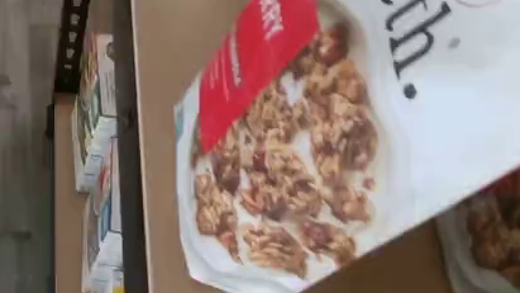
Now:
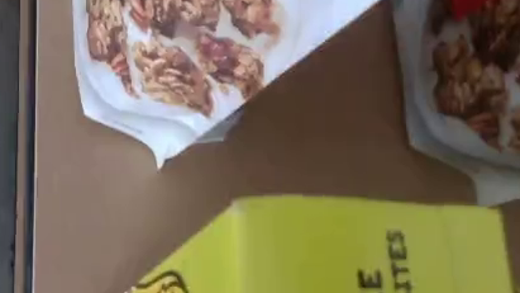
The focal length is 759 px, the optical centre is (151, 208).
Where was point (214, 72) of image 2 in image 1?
[312, 246]
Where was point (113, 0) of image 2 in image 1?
[223, 192]
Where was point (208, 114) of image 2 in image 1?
[303, 276]
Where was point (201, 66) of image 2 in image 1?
[301, 242]
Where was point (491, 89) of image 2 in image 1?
[518, 248]
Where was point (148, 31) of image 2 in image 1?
[258, 216]
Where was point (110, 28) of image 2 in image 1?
[220, 212]
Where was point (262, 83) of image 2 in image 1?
[354, 254]
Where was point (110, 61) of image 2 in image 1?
[219, 236]
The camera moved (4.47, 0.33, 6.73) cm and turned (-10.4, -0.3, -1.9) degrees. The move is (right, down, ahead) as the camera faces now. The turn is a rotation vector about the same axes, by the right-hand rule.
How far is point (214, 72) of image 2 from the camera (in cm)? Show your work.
Match in image 1: (312, 246)
Lens distortion: small
Without the rotation = (312, 246) rotated by (10.4, 0.3, 1.9) degrees = (318, 113)
Parallax in x = 318 - 214 = 104 px
Pixels from centre = 318 - 151 = 167 px
Depth = (focal length * move right - pixels from centre * move ahead) / parallax = (759 * 4.47 - 167 * 6.73) / 104 = (3392.73 - 1123.91) / 104 = 2268.82 / 104 = 21.8 cm
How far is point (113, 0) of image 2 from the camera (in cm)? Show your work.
Match in image 1: (223, 192)
Lens distortion: small
Without the rotation = (223, 192) rotated by (10.4, 0.3, 1.9) degrees = (231, 55)
Parallax in x = 231 - 113 = 118 px
Pixels from centre = 231 - 151 = 80 px
Depth = (focal length * move right - pixels from centre * move ahead) / parallax = (759 * 4.47 - 80 * 6.73) / 118 = (3392.73 - 538.4) / 118 = 2854.33 / 118 = 24.2 cm
